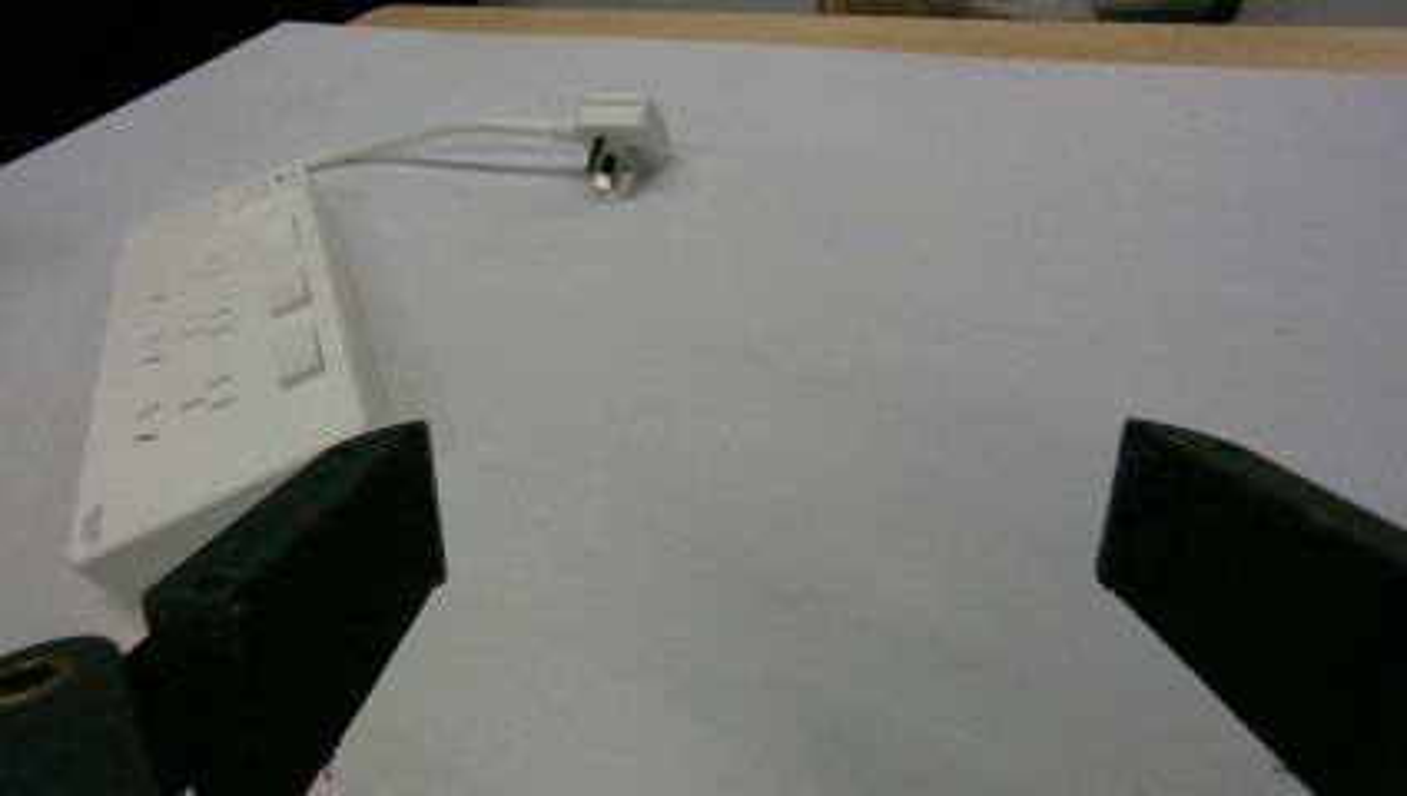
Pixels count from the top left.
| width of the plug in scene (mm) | 39 |
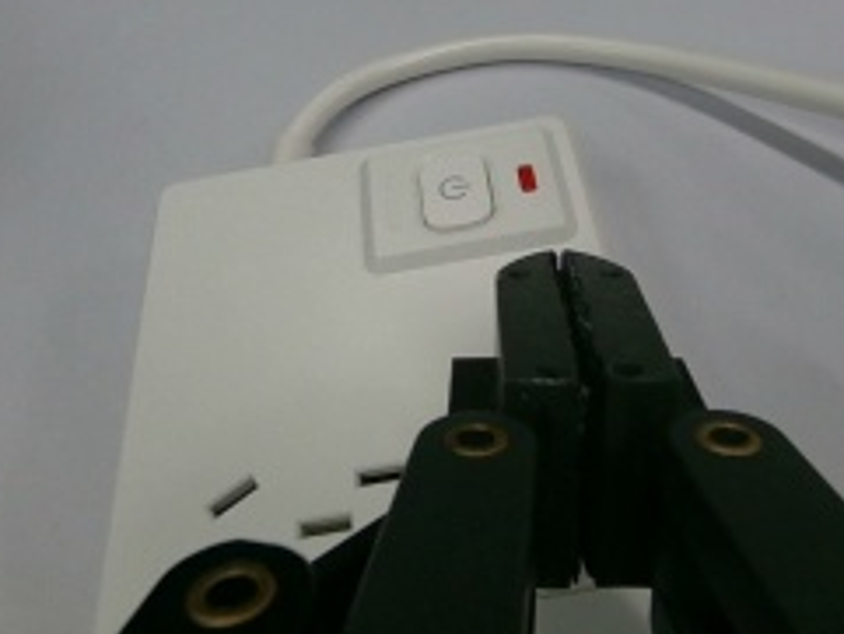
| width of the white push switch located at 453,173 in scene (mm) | 12 |
